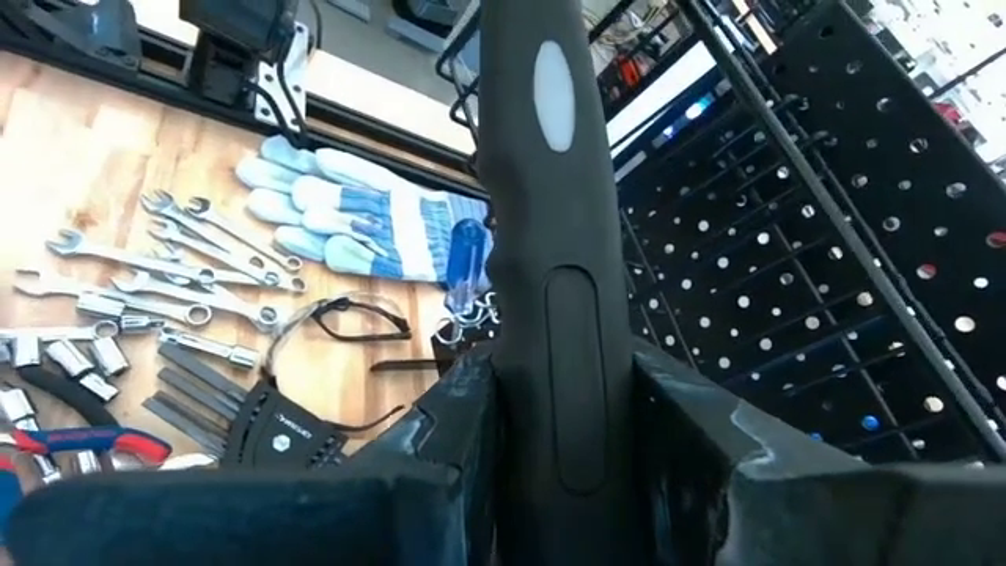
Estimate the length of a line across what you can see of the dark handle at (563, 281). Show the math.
True size ≈ 2.2 cm
Edges: (493, 285), (622, 278)
Size in the image = √((622 − 493)² + (285 − 278)²) = 129 px
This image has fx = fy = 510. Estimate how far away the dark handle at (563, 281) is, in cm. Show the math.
Depth = focal length × true size ÷ size in the image = 510 × 2.2 ÷ 129 = 8.7 cm
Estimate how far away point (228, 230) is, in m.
0.46
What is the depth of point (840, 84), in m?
0.26
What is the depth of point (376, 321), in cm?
51.0
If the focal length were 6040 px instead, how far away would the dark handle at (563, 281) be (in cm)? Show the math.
Depth = focal length × true size ÷ size in the image = 6040 × 2.2 ÷ 129 = 103.0 cm
